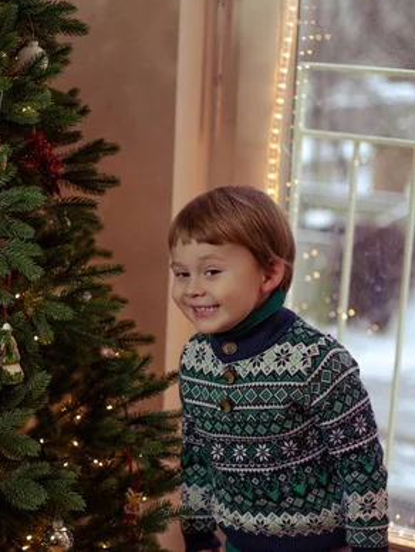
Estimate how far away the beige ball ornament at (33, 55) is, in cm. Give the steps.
Endpoints: (17, 57), (47, 57)
Actual size ≈ 5.0 cm
Apparent size = 47 − 17 = 30 px
Focal length ≈ 2360 px
Depth = focal length × actual size / apparent size = 2360 × 5.0 / 30 = 393.3 cm
